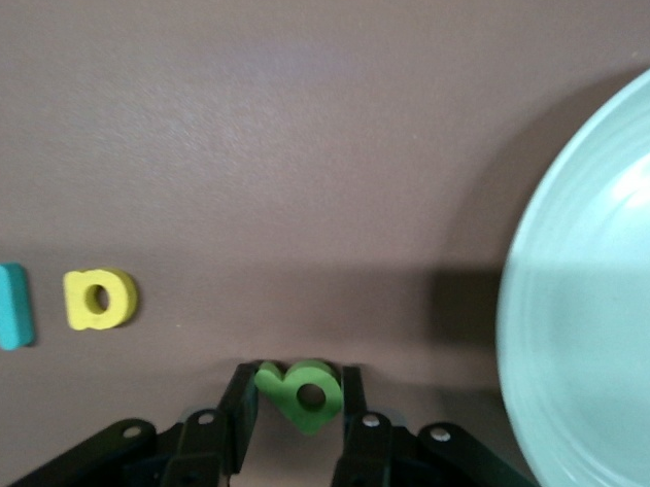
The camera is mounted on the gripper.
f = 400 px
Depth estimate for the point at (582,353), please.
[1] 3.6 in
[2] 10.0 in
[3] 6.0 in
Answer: 3
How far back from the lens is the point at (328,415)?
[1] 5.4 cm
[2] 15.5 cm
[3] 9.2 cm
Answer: 2
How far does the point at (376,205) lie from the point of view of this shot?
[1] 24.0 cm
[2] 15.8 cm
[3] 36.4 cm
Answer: 2
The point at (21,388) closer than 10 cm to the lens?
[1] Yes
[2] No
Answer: 2
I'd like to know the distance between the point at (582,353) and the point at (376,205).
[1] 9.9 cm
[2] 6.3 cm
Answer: 1
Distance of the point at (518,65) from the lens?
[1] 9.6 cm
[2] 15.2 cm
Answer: 2
